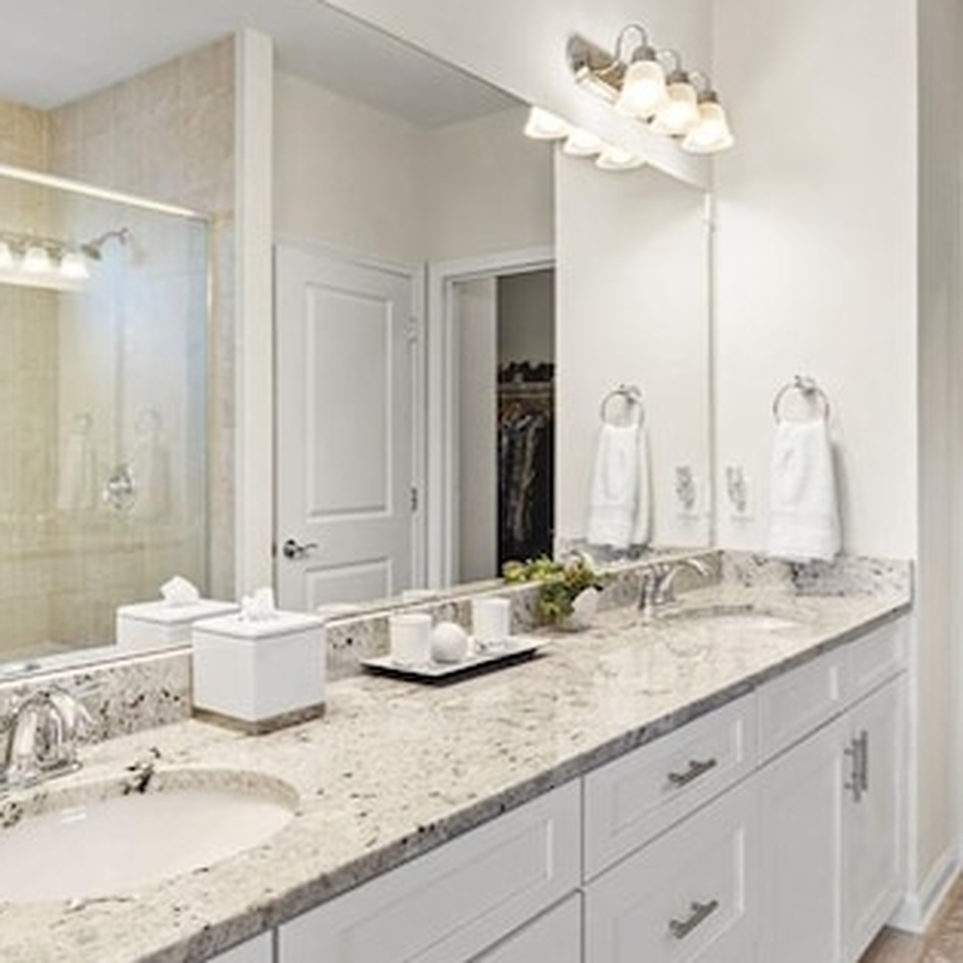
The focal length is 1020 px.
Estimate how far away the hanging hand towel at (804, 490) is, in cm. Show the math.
Endpoints: (804, 418), (803, 563)
Physical span ≈ 40.2 cm
Apparent span = √((804 - 803)² + (563 - 418)²) = 145 px
Distance = focal length × physical span / apparent span = 1020 × 40.2 / 145 = 282.8 cm
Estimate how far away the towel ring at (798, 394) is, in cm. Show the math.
Endpoints: (771, 405), (829, 405)
Physical span ≈ 16.7 cm
Apparent span = 829 - 771 = 58 px
Distance = focal length × physical span / apparent span = 1020 × 16.7 / 58 = 293.7 cm
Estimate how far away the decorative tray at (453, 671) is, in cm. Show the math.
Endpoints: (366, 674), (543, 648)
Physical span ≈ 32.7 cm
Apparent span = √((543 - 366)² + (674 - 648)²) = 179 px
Distance = focal length × physical span / apparent span = 1020 × 32.7 / 179 = 186.3 cm
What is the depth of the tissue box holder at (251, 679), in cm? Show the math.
Endpoints: (190, 669), (327, 669)
Physical span ≈ 19.8 cm
Apparent span = 327 - 190 = 137 px
Distance = focal length × physical span / apparent span = 1020 × 19.8 / 137 = 147.4 cm
